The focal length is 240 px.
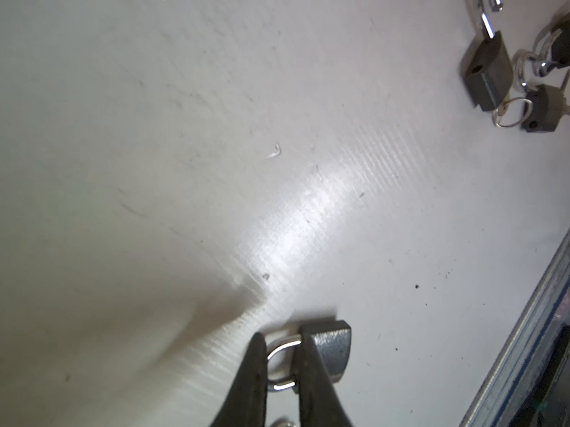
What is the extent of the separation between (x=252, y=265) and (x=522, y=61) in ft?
0.753

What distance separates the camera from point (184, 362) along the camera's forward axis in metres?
0.100

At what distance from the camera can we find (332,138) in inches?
4.41

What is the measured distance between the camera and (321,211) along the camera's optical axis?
0.117 metres

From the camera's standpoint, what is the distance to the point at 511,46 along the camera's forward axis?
0.542 ft

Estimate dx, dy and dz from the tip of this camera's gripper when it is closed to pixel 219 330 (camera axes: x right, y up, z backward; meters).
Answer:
(-0.028, 0.003, -0.011)

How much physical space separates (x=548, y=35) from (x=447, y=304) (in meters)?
0.209

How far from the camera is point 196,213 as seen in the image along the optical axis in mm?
91

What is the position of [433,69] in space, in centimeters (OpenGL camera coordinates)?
(8.4, 7.6, -13.4)

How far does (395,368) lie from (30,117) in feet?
0.736

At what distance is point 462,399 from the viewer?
0.768 ft

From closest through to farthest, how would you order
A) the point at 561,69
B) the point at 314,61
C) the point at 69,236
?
the point at 69,236 → the point at 314,61 → the point at 561,69

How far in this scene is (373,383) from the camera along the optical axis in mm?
162

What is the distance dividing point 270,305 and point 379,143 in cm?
9.5

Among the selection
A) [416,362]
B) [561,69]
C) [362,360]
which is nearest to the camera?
[362,360]

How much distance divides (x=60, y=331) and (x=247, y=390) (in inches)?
2.63

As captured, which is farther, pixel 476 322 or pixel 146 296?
pixel 476 322

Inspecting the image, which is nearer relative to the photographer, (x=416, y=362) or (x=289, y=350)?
(x=289, y=350)

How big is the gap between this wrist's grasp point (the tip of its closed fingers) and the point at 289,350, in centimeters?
3.3

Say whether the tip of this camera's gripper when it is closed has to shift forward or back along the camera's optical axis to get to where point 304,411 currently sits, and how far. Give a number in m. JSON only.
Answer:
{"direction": "back", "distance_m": 0.022}

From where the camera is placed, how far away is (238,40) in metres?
0.087

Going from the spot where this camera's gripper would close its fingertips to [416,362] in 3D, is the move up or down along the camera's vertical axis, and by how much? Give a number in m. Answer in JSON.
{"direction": "down", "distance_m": 0.055}

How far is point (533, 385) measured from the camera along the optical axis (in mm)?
306

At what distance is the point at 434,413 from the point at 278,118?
269 millimetres

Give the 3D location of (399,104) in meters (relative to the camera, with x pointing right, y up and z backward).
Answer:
(0.061, 0.055, -0.127)

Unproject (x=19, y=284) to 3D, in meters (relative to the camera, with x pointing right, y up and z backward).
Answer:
(-0.081, -0.020, -0.072)

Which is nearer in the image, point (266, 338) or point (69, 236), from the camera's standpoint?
point (69, 236)
